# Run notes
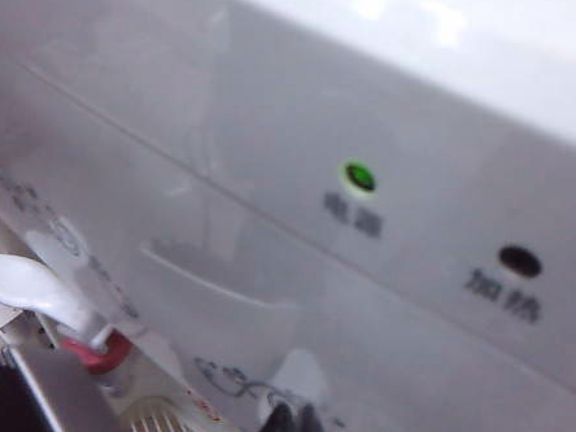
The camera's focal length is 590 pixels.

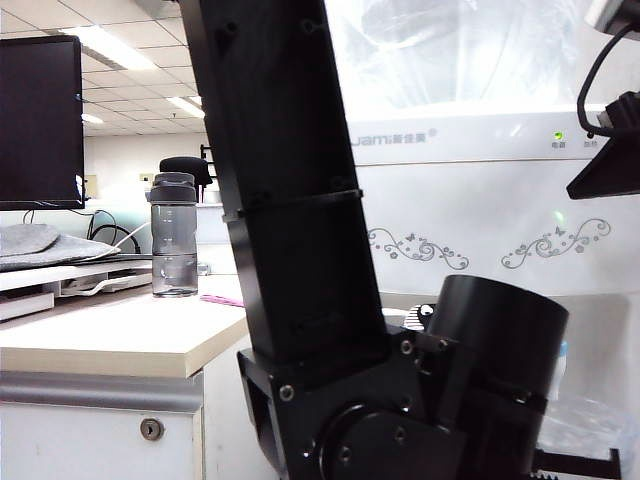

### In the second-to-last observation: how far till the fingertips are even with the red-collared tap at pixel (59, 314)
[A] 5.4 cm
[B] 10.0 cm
B

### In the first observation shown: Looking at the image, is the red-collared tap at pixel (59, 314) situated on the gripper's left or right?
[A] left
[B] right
A

